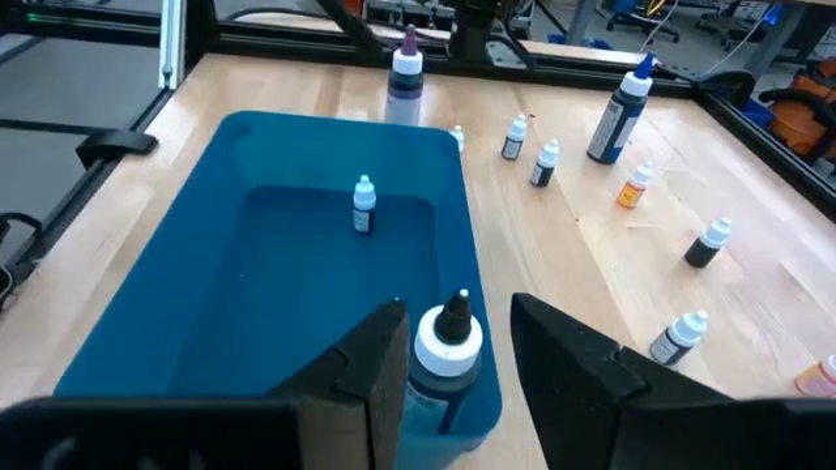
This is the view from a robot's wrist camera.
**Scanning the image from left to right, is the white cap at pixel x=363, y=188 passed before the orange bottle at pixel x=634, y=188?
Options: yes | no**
yes

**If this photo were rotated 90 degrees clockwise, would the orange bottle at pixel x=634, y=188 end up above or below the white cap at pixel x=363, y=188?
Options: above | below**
below

